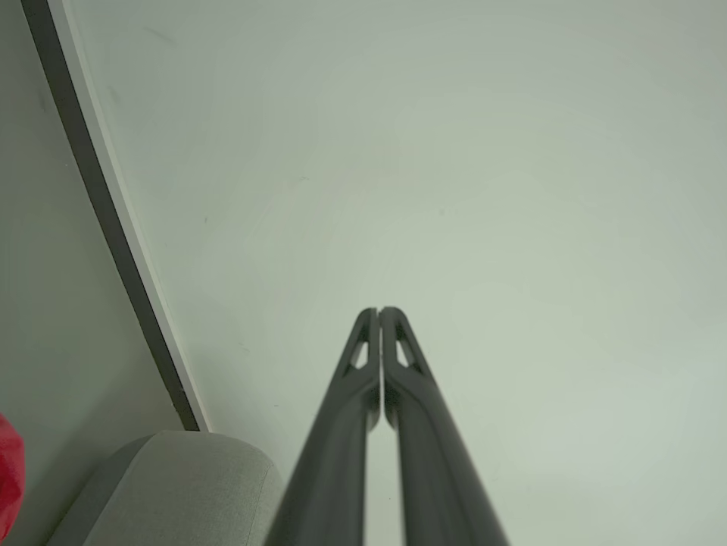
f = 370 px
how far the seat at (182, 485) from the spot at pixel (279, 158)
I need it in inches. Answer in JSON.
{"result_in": 21.7}

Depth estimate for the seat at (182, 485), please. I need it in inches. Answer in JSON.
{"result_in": 22.8}

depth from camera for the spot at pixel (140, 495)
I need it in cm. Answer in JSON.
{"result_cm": 56.1}

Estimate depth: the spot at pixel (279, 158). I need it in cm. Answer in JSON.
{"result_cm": 60.8}

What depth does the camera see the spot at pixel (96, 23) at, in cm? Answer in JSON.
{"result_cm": 52.5}

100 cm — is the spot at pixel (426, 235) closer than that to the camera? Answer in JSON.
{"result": true}

